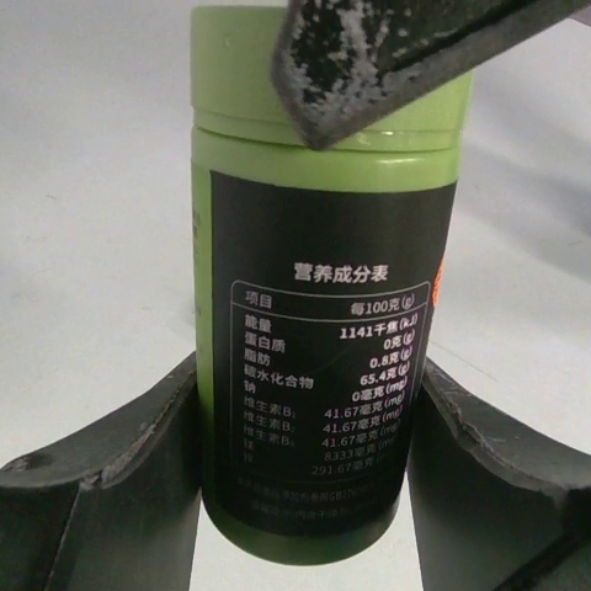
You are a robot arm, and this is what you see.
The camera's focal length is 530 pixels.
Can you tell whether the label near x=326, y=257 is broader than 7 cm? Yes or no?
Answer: No
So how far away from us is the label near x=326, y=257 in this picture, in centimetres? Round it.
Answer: I'd say 9 cm.
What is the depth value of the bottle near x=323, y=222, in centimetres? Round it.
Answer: Somewhere near 8 cm.
